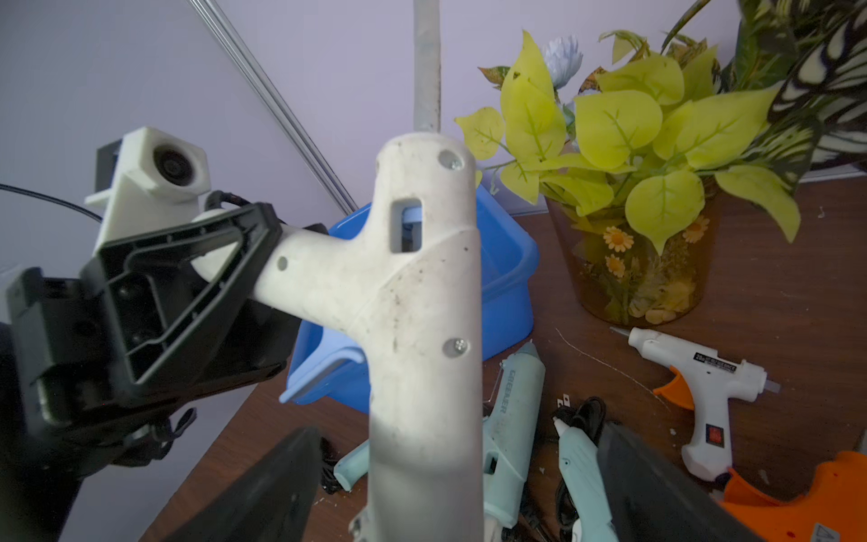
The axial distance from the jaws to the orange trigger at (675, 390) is 0.146 m.
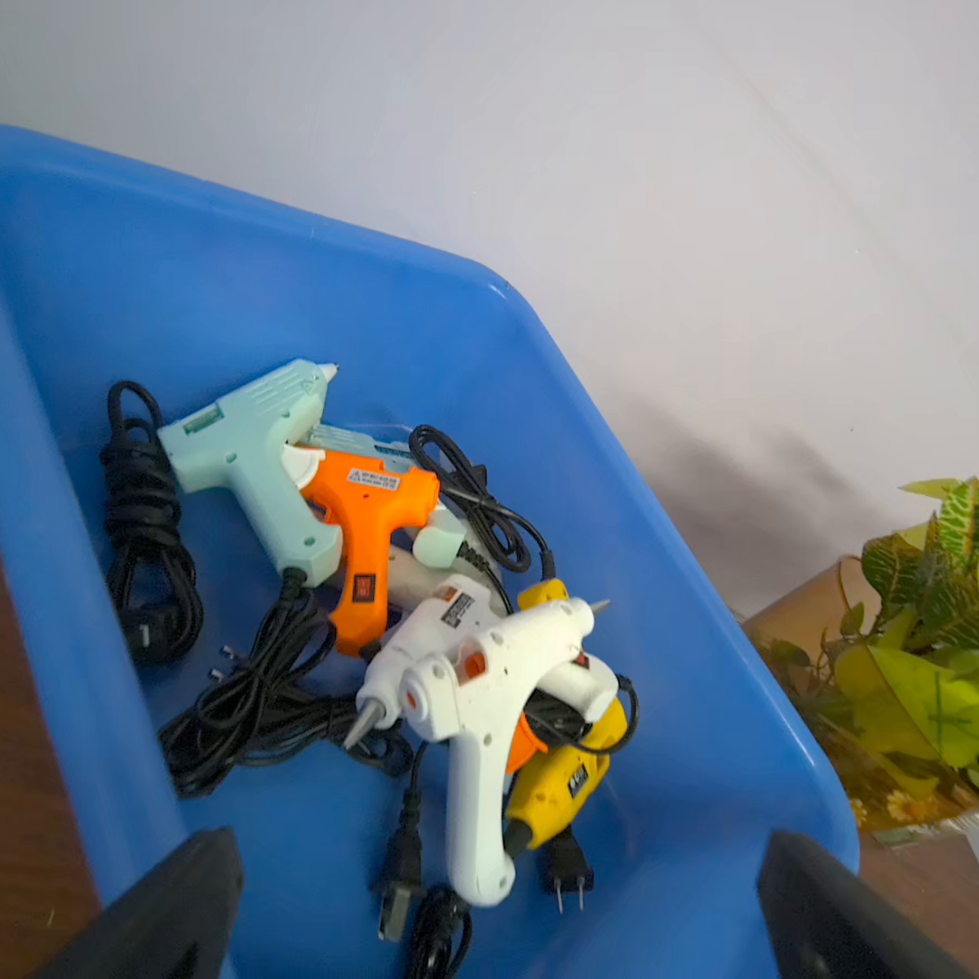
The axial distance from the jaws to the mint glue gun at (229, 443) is 0.206 m.
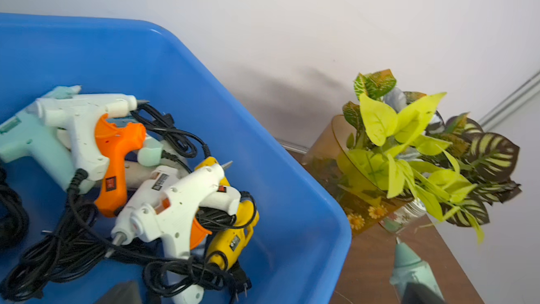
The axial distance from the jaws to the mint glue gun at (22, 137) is 0.188 m.
